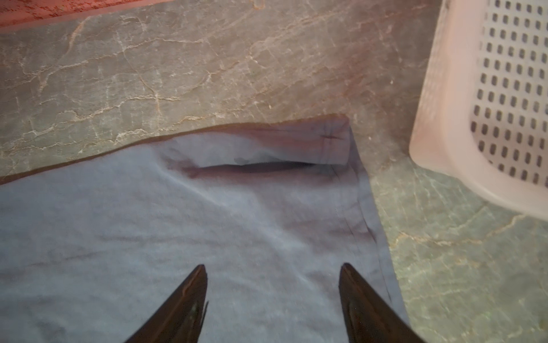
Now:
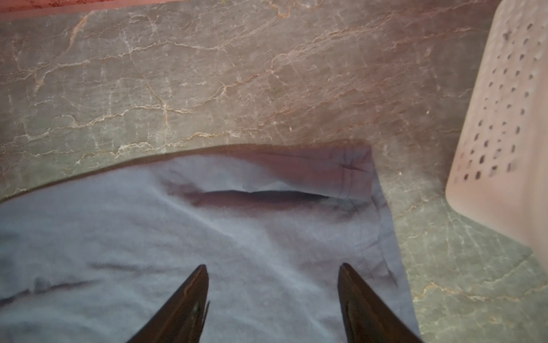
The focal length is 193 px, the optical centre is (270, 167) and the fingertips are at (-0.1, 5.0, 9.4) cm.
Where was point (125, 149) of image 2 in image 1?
[122, 137]
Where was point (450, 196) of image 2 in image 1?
[414, 153]
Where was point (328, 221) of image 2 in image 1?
[311, 185]
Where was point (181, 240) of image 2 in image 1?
[180, 212]
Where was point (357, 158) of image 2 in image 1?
[336, 129]
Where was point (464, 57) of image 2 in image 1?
[422, 31]
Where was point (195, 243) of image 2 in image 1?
[193, 213]
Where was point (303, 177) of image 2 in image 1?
[287, 147]
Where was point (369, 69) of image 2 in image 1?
[337, 48]
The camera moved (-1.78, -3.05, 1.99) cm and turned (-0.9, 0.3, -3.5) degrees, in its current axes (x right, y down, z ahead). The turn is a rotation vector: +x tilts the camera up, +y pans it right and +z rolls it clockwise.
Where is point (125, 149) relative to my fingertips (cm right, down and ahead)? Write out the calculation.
In image 1: (122, 137)
Lens distortion: small
With the camera's turn undone = (122, 137) rotated by (0.9, -0.3, 3.5) degrees = (122, 125)
Shift in y = 125 - 149 = -24 px
Pixels from centre = 125 - 167 = -42 px
Depth = (focal length * move down - pixels from centre * move ahead) / shift = (193 * (-3.05) - (-42) * 1.99) / (-24) = (-588.65 - (-83.58)) / (-24) = -505.07 / (-24) = 21.0 cm
Right of the camera ~ -15.9 cm
Down from the camera ~ -1.8 cm
Offset = (right, down, depth) - fingertips = (-15.9, -1.8, 21.0) - (-0.1, 5.0, 9.4) = (-15.8, -6.8, 11.6) cm
Between the fingers? no
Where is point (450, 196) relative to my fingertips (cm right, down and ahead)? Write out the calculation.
In image 1: (414, 153)
Lens distortion: small
With the camera's turn undone = (414, 153) rotated by (0.9, -0.3, 3.5) degrees = (413, 159)
Shift in x = 413 - 450 = -37 px
Pixels from centre = 413 - 270 = 143 px
Depth = (focal length * move right - pixels from centre * move ahead) / shift = (193 * (-1.78) - 143 * 1.99) / (-37) = (-343.54 - 284.57) / (-37) = -628.11 / (-37) = 17.0 cm
Right of the camera ~ 16.0 cm
Down from the camera ~ 2.4 cm
Offset = (right, down, depth) - fingertips = (16.0, 2.4, 17.0) - (-0.1, 5.0, 9.4) = (16.1, -2.6, 7.6) cm
Between the fingers? no
